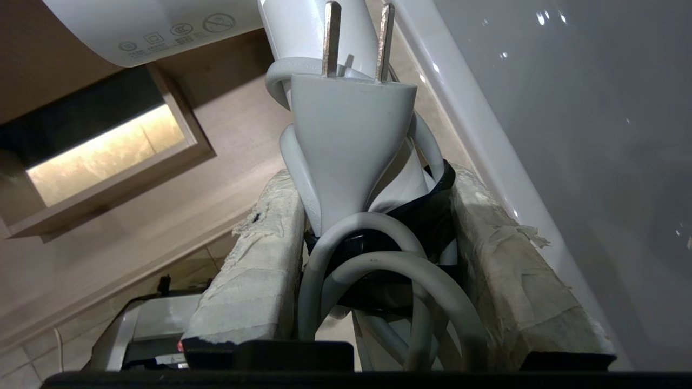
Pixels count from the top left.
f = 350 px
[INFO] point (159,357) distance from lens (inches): 30.7
